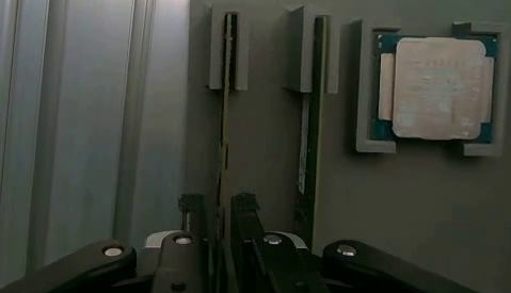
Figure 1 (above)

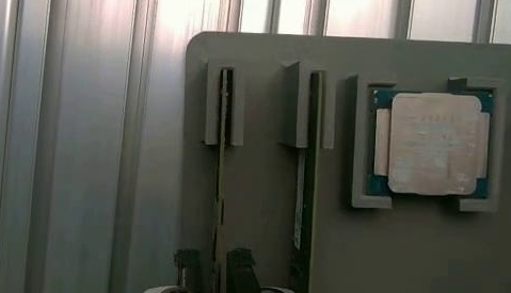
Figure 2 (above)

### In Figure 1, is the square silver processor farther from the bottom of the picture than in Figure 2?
Yes.

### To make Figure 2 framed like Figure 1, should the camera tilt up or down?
Down.

